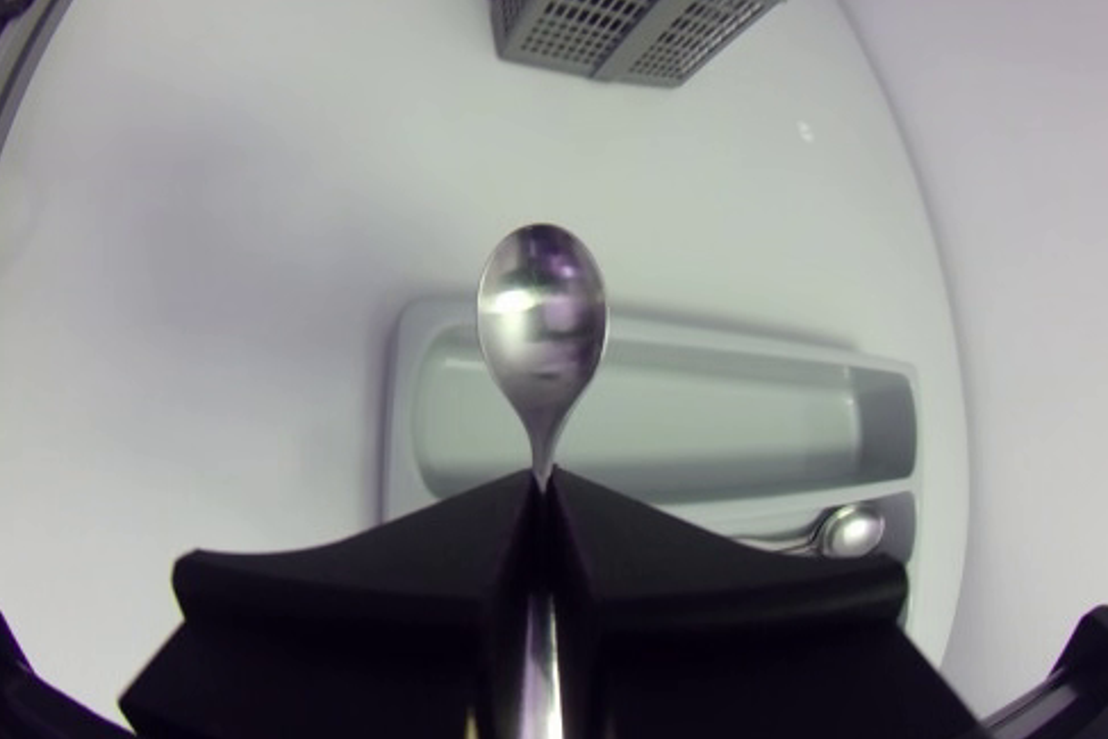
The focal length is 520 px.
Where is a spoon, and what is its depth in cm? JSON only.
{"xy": [540, 287], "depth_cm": 10.2}
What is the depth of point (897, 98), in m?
0.547
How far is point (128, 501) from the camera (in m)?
0.163
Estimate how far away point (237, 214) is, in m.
0.208
